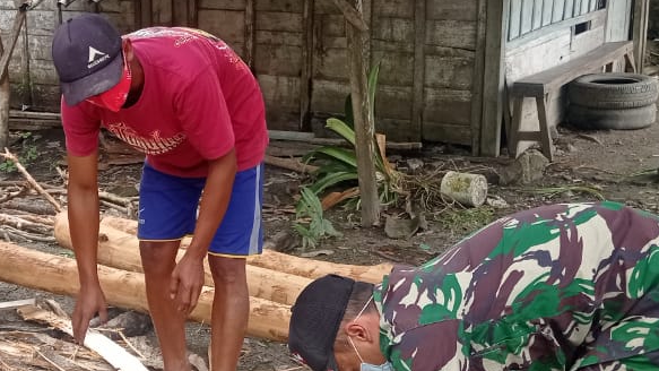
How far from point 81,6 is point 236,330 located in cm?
821

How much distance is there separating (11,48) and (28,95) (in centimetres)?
172

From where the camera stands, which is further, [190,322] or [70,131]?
[190,322]

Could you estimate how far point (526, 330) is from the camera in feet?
8.45

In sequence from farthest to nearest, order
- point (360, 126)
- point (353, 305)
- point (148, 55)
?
point (360, 126) > point (148, 55) > point (353, 305)

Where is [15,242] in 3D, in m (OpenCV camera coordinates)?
(-2.22, 0.40, 6.94)

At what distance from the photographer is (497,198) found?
8702mm

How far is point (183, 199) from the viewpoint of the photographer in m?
4.01

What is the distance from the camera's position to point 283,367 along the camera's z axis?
16.3 ft

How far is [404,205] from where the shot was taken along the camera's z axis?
27.0ft

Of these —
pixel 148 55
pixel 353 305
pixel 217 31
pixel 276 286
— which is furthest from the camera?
pixel 217 31

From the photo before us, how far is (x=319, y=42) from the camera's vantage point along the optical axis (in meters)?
10.4

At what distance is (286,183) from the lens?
9.00 m

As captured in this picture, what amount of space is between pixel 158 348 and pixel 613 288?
2896 mm

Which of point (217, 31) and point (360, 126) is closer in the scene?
point (360, 126)

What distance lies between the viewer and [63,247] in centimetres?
643

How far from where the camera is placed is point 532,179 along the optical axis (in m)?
9.25

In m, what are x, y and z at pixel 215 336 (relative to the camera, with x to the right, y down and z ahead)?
(-0.45, 0.60, 3.98)

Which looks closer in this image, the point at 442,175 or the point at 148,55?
the point at 148,55

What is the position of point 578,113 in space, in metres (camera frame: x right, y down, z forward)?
(2.65, -0.77, 11.50)

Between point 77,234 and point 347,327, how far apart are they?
1.74 metres

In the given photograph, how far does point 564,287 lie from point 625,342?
8.1 inches

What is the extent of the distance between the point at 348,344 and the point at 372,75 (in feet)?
19.9
